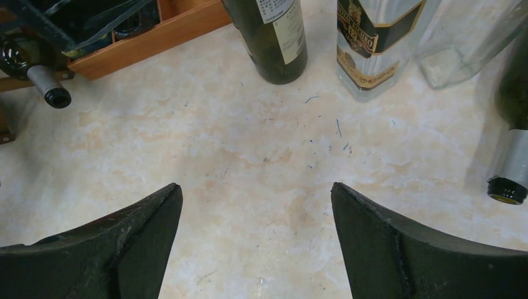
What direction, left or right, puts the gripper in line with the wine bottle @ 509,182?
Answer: right
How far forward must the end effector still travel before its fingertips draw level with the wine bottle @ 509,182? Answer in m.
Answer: 0.059
